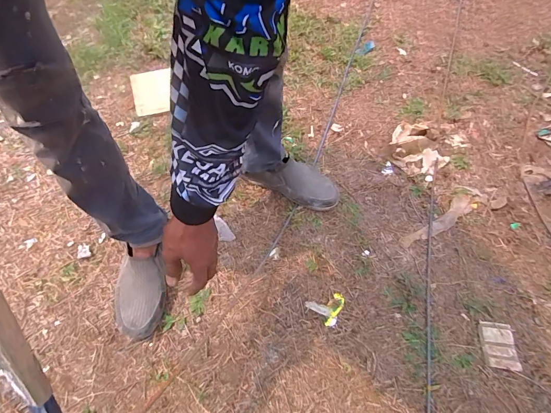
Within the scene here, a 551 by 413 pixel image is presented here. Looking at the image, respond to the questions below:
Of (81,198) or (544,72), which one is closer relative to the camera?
(81,198)

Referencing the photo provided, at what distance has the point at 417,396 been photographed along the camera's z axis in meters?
0.594

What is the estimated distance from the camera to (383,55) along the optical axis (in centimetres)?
117.2

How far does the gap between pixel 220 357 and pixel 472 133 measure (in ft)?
2.871

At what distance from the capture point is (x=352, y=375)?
620mm

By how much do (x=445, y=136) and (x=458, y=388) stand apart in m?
0.625

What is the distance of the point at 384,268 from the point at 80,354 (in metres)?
0.640

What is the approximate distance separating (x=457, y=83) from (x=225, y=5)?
41.07 inches

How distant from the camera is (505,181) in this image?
85.5 centimetres

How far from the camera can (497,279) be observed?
704mm

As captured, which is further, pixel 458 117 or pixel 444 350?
pixel 458 117

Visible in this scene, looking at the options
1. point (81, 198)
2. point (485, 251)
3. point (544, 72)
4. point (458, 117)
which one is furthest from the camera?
point (544, 72)

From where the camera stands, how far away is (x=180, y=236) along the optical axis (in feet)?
1.385

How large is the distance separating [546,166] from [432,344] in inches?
22.54

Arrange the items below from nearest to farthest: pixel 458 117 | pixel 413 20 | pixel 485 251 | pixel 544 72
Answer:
pixel 485 251 < pixel 458 117 < pixel 544 72 < pixel 413 20

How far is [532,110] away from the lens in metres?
0.983

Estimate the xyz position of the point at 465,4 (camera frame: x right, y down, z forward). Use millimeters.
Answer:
(730, -775, 1301)

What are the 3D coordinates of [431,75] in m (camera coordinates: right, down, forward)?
(0.510, -0.429, 1.105)

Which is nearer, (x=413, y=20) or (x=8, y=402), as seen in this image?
(x=8, y=402)

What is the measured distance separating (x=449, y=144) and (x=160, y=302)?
0.828 metres

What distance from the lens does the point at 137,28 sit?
3.975 ft

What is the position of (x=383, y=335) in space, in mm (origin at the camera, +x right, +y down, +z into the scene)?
(210, 253, 660)

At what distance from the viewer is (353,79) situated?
1.078 meters
